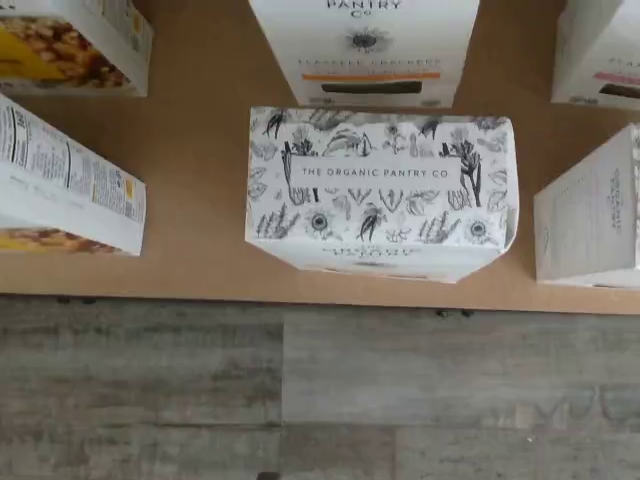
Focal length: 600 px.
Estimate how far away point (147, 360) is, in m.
0.534
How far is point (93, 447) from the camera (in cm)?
52.8
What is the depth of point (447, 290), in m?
0.448
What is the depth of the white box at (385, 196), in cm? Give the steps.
Real size: about 12.2 cm
Opposite edges: (248, 190), (518, 202)
Apparent size = sqrt((518 - 248)^2 + (202 - 190)^2) = 270 px
Depth = focal length * real size / apparent size = 600 * 12.2 / 270 = 27.1 cm
